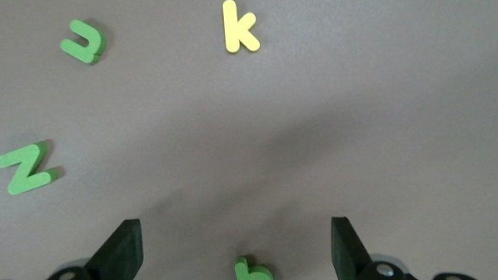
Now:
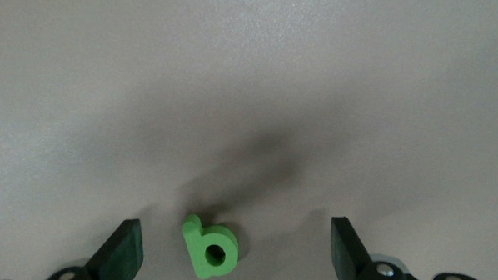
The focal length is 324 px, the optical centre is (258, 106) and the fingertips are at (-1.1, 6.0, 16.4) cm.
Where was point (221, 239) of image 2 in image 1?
[262, 276]
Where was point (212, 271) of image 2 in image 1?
out of view
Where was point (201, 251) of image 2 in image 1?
out of view
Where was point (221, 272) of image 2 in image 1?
out of view
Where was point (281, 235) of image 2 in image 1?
[304, 261]
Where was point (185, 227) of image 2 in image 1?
[237, 267]
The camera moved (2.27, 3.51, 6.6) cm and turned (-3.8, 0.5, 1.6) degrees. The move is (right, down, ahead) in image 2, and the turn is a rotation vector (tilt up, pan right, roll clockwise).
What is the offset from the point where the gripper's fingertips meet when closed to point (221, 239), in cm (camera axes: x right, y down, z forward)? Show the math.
In image 1: (262, 276)
Lens distortion: small
Without the rotation = (262, 276) rotated by (3.8, -0.5, -1.6) degrees = (263, 249)
Disparity in x = 263 − 221 = 42 px
Pixels from centre = 263 − 258 = 5 px
Depth = (focal length × move right − pixels from centre × move ahead) ÷ disparity = (324 × 2.27 − 5 × 6.6) ÷ 42 = (735.48 − 33) ÷ 42 = 702.48 ÷ 42 = 16.7 cm
Right of the camera = (x − centre x) × depth ÷ focal length = (221 − 258) × 16.7 ÷ 324 = -1.9 cm
Down from the camera = (y − centre y) × depth ÷ focal length = (239 − 106) × 16.7 ÷ 324 = 6.9 cm
From the fingertips = (right, down, depth) − fingertips = (-1.9, 6.9, 16.7) − (-1.1, 6.0, 16.4) = (-0.8, 0.9, 0.3) cm
Is that point where the fingertips would close? yes
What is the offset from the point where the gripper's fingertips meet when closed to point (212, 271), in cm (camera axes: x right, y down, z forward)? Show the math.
In image 1: out of view, so can't triangulate
Depth by eye ≈ 16.3 cm
Right of the camera = (x − centre x) × depth ÷ focal length = (212 − 258) × 16.3 ÷ 324 = -2.3 cm
Down from the camera = (y − centre y) × depth ÷ focal length = (271 − 106) × 16.3 ÷ 324 = 8.3 cm
From the fingertips = (right, down, depth) − fingertips = (-2.3, 8.3, 16.3) − (-1.1, 6.0, 16.4) = (-1.2, 2.3, -0.1) cm
Is that point where the fingertips would close? no
